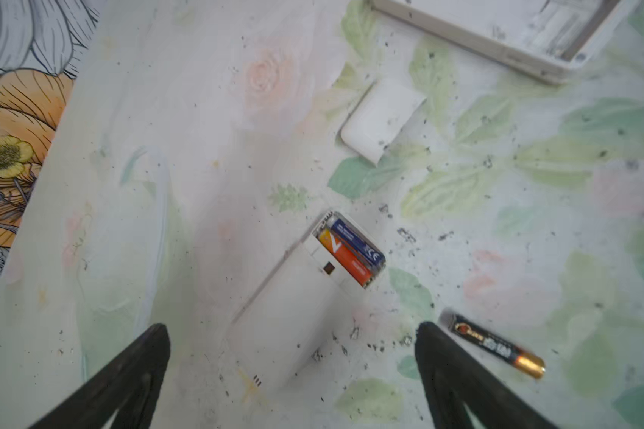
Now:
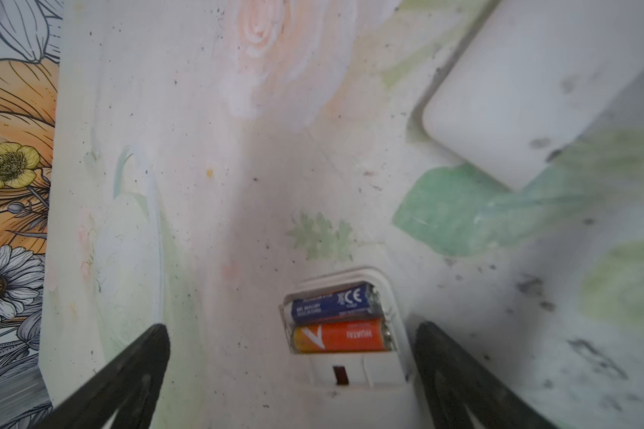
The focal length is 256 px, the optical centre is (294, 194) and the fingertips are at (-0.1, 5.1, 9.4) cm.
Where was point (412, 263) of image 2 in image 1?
[336, 205]
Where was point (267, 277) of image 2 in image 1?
[252, 227]
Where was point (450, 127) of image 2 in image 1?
[353, 138]
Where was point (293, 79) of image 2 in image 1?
[278, 111]
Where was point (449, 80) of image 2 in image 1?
[352, 118]
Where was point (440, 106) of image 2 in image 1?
[348, 129]
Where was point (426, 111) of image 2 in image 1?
[342, 131]
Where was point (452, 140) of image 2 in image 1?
[354, 144]
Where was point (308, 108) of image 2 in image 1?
[285, 127]
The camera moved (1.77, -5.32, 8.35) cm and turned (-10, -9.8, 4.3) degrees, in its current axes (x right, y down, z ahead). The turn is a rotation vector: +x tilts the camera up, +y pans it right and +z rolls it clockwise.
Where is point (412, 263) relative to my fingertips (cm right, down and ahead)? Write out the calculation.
Match in image 1: (336, 205)
Lens distortion: small
Corrected for the turn = (336, 205) rotated by (10, 9.8, -4.3) degrees = (382, 154)
Disparity in y = 154 - 263 = -109 px
Pixels from centre = 154 - 194 = -40 px
Depth = (focal length × move down - pixels from centre × move ahead) / disparity = (256 × (-5.32) - (-40) × 8.35) / (-109) = (-1361.92 - (-334)) / (-109) = -1027.92 / (-109) = 9.4 cm
Right of the camera ≈ 4.4 cm
Down from the camera ≈ 2.4 cm
Offset = (right, down, depth) - fingertips = (4.4, 2.4, 9.4) - (-0.1, 5.1, 9.4) = (4.5, -2.7, 0.0) cm
Between the fingers? no
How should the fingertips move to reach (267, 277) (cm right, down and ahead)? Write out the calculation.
Match in image 1: (252, 227)
Lens distortion: small
Corrected for the turn = (252, 227) rotated by (10, 9.8, -4.3) degrees = (297, 183)
Disparity in y = 183 - 277 = -94 px
Pixels from centre = 183 - 194 = -11 px
Depth = (focal length × move down - pixels from centre × move ahead) / disparity = (256 × (-5.32) - (-11) × 8.35) / (-94) = (-1361.92 - (-91.85)) / (-94) = -1270.07 / (-94) = 13.5 cm
Right of the camera ≈ -1.4 cm
Down from the camera ≈ 4.1 cm
Offset = (right, down, depth) - fingertips = (-1.4, 4.1, 13.5) - (-0.1, 5.1, 9.4) = (-1.3, -1.0, 4.1) cm
Between the fingers? no
